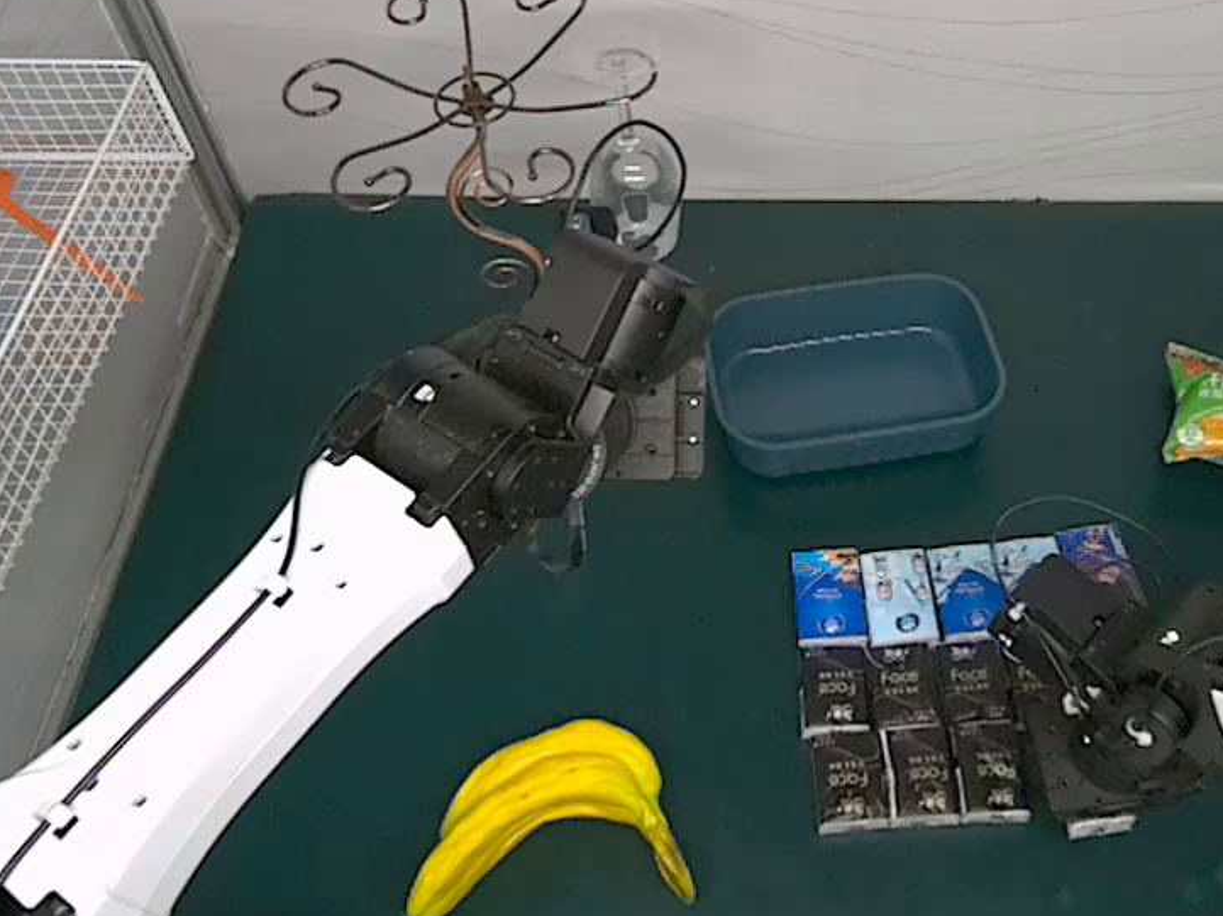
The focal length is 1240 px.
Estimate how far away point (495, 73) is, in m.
0.881
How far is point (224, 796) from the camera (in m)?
0.433
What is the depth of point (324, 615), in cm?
45.2
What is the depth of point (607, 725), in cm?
85.3
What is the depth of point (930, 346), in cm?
113.6
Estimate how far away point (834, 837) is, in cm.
85.1
